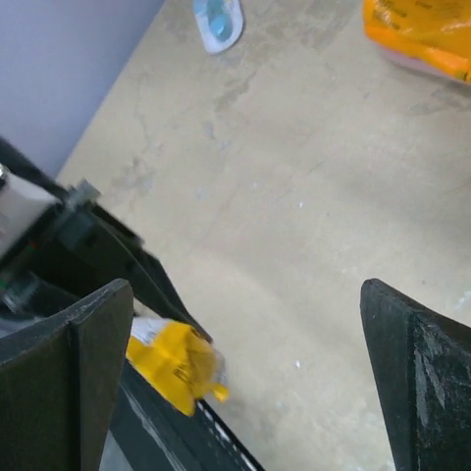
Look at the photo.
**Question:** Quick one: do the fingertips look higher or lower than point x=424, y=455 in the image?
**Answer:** In the image, the fingertips appear higher than point x=424, y=455.

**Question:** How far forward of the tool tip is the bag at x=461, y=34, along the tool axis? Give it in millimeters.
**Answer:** It's 256 millimeters.

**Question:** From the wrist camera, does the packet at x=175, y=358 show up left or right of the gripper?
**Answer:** Pretty sure it's left.

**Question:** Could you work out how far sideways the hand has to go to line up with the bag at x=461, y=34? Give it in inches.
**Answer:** 6.6 inches right, more or less.

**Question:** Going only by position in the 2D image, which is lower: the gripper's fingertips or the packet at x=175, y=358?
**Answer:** The packet at x=175, y=358 is lower in the 2D image.

